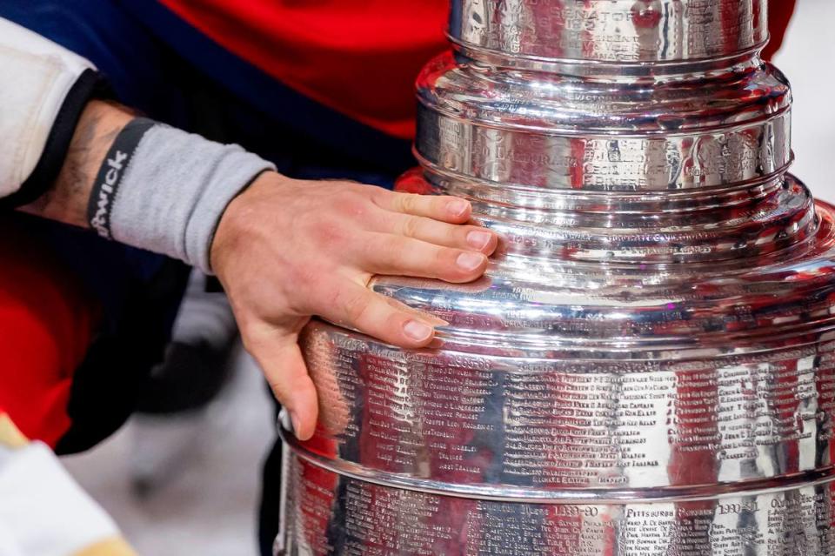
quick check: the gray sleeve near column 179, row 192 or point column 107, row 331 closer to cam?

gray sleeve near column 179, row 192

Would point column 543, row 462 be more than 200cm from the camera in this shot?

No

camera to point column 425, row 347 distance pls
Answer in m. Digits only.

1.06

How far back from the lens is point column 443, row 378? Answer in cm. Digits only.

106

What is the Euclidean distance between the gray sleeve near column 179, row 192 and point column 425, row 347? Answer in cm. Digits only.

23

